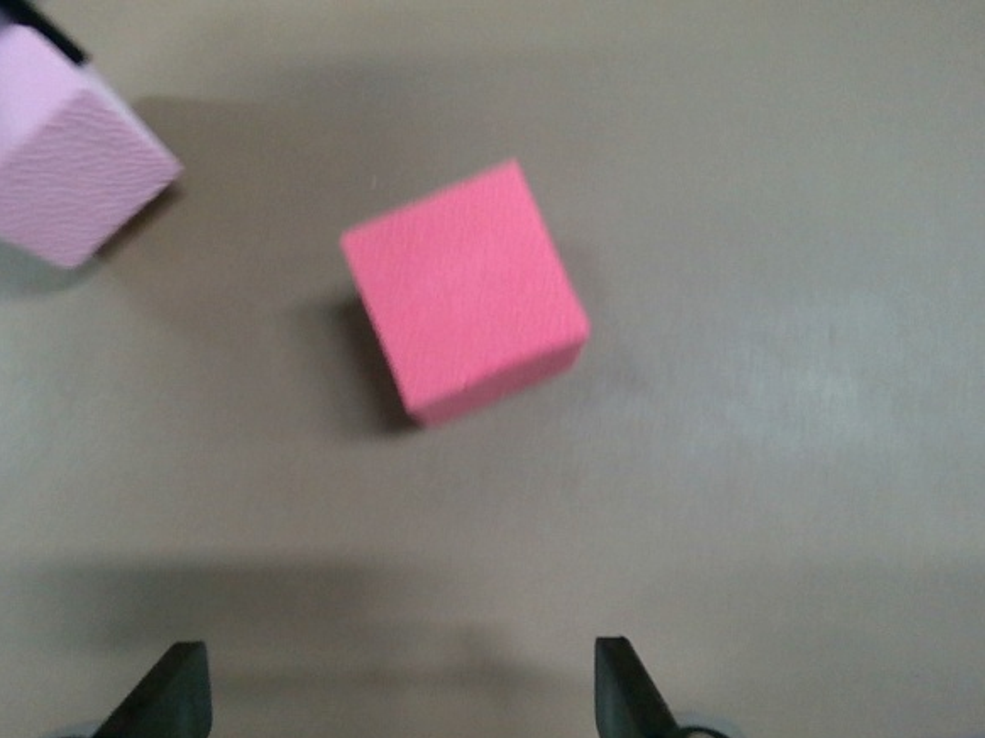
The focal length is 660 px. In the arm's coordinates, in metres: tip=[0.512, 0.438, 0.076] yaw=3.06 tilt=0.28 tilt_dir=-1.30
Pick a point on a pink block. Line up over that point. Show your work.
Pink block: at (474, 312)
Going straight down, the gripper lands at: (438, 600)
Offset right in the picture ≈ 0.018 m
Offset up in the picture ≈ 0.092 m
Picture right, in the arm's axes = (cos(yaw), sin(yaw)) = (cos(3.06), sin(3.06)) = (-0.997, 0.082)
Picture up, in the arm's axes = (-sin(yaw), cos(yaw)) = (-0.082, -0.997)
Move = offset right × picture right + offset up × picture up = 0.018 × (-0.997, 0.082) + 0.092 × (-0.082, -0.997) = (-0.025, -0.090) m
New position = tip + move = (0.512, 0.438) + (-0.025, -0.090) = (0.487, 0.348) m
Distance to move = √((-0.025)² + (-0.090)²) = 0.093 m
Lined up before the move (within 0.02 m)? 0.093 ≥ 0.02, so no
